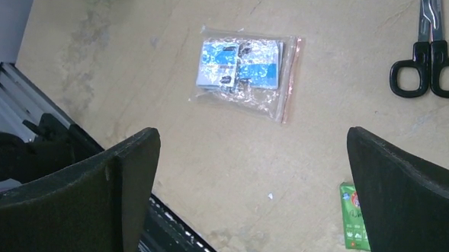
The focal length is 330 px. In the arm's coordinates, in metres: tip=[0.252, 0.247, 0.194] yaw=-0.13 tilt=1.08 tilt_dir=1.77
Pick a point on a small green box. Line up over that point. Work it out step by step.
Small green box: at (356, 242)
Going straight down, the gripper lands at: (357, 130)
Gap right in the image ≈ 0.001 m
Gap up in the image ≈ -0.097 m
Image right, in the arm's axes = (cos(yaw), sin(yaw)) = (cos(-0.13), sin(-0.13)) = (0.992, -0.130)
Image up, in the arm's axes = (-sin(yaw), cos(yaw)) = (0.130, 0.992)
Move = gap right × image right + gap up × image up = 0.001 × (0.992, -0.130) + (-0.097) × (0.130, 0.992) = (-0.012, -0.096) m
Goal = tip + move = (0.252, 0.247) + (-0.012, -0.096) = (0.240, 0.151) m
Length of the move = √((-0.012)² + (-0.096)²) = 0.097 m
Lined up already (within 0.02 m)? 0.097 ≥ 0.02, so no
